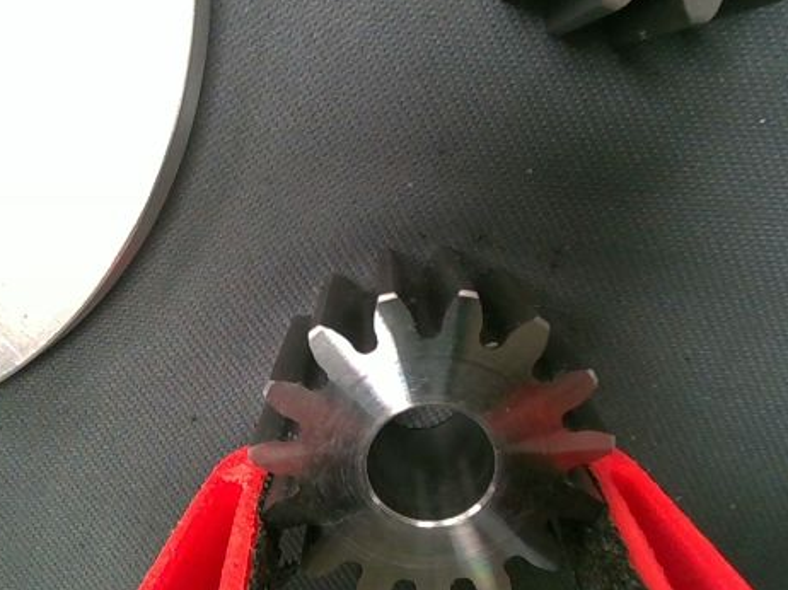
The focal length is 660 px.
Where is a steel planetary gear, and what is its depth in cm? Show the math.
Location: (427, 461)
Edge pixels: (317, 314), (523, 558)
Size in pixels = sqrt((523 - 317)^2 + (558 - 314)^2) = 319 px
Actual size ≈ 3.8 cm
Depth = focal length * actual size / size in pixels = 660 * 3.8 / 319 = 7.9 cm
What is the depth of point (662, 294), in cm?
9.5
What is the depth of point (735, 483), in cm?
10.2
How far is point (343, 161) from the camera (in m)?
0.091
